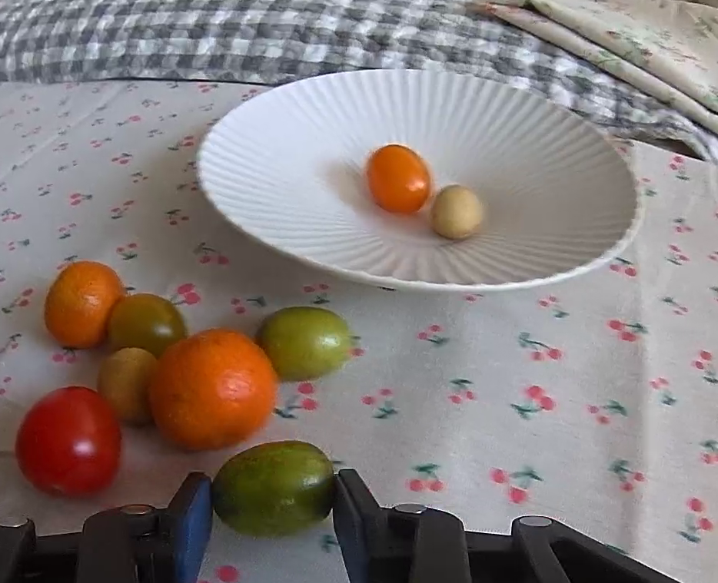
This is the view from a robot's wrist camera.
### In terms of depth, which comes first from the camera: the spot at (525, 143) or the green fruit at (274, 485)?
green fruit at (274, 485)

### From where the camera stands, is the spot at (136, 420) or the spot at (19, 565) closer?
spot at (19, 565)

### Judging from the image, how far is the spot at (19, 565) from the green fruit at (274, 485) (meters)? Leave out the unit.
0.071

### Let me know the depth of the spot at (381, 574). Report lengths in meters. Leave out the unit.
0.095

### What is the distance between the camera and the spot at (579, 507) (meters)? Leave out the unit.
0.171

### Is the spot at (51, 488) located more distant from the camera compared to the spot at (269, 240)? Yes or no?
no

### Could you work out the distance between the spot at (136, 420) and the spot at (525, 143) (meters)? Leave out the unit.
0.249

